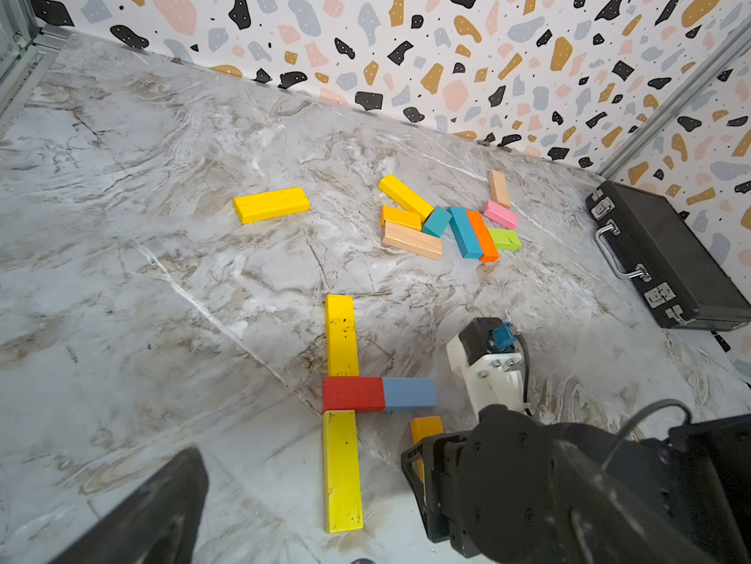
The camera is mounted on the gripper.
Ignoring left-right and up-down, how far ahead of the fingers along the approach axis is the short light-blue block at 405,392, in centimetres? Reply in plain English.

Measured along the approach axis, the fingertips are short of the short light-blue block at 405,392 by 20.4 centimetres.

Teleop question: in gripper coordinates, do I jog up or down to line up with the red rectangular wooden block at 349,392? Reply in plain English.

To aim directly at the red rectangular wooden block at 349,392, the end effector must shift, in its own frame, down.

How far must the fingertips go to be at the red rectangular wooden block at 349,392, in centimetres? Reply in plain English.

Measured at the fingertips, my distance to the red rectangular wooden block at 349,392 is 25.5 centimetres.

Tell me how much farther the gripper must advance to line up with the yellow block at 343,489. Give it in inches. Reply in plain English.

Projected onto the approach axis, the distance from the fingertips to the yellow block at 343,489 comes to 4.8 inches.

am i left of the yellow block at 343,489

No

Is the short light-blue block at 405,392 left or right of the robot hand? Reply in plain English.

The lateral correction needed for the short light-blue block at 405,392 is to the right.

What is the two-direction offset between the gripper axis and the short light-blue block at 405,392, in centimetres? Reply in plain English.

The sideways and vertical offset from the gripper's axis to the short light-blue block at 405,392 is 3.0 centimetres to the right and 18.4 centimetres down.

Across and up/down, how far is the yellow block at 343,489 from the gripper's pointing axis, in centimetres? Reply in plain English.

To line the gripper up with the yellow block at 343,489 in its own frame, it should move 2.8 centimetres to the left and 20.3 centimetres down.

